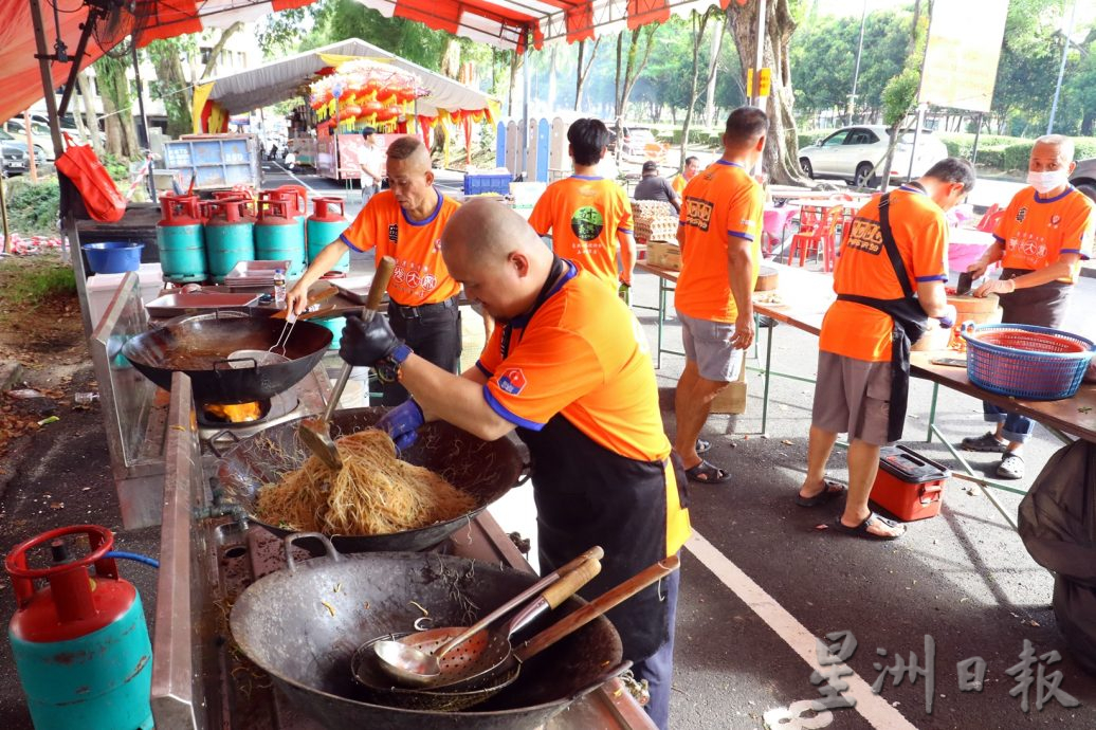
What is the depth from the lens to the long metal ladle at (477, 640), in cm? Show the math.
Edges: (377, 664), (600, 568)
Physical size across the view ~ 40.6 cm
Size in pixels = sqrt((600 - 377)**2 + (664 - 568)**2) = 243 px
Focal length ~ 730 px
Distance = focal length * physical size / size in pixels = 730 * 40.6 / 243 = 122.0 cm
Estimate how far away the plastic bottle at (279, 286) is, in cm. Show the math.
Edges: (280, 268), (280, 308)
Physical size across the view ~ 22.6 cm
Size in pixels = 308 - 268 = 40 px
Distance = focal length * physical size / size in pixels = 730 * 22.6 / 40 = 412.4 cm
